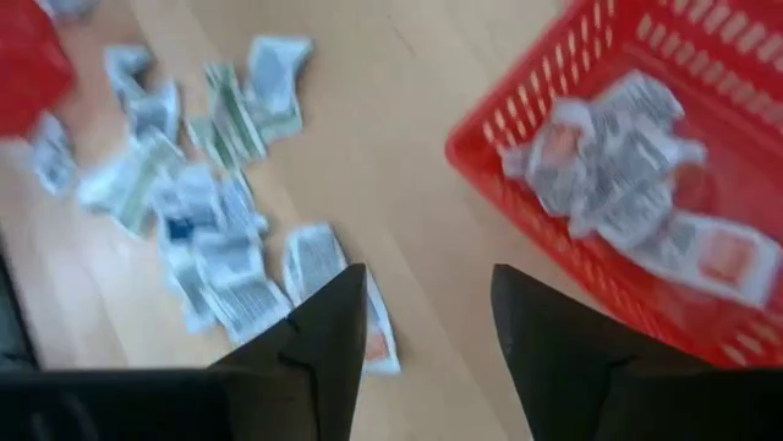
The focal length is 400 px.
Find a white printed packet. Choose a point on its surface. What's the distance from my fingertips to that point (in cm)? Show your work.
Where the fingertips would meet: at (430, 291), depth ≈ 10.9 cm
White printed packet: at (707, 252), depth ≈ 17.9 cm
Forward = object depth - fingertip depth = 17.9 - 10.9 = 7.0 cm
Right of the fingertips ≈ 13.3 cm
Down from the fingertips ≈ -0.5 cm
Distance = √(forward² + right² + down²) = √(7.0² + 13.3² + (-0.5)²) = 15.0 cm
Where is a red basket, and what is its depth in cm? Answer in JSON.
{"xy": [705, 43], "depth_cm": 18.1}
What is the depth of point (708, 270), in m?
0.178
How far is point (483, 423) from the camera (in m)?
0.206
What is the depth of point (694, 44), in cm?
18.3
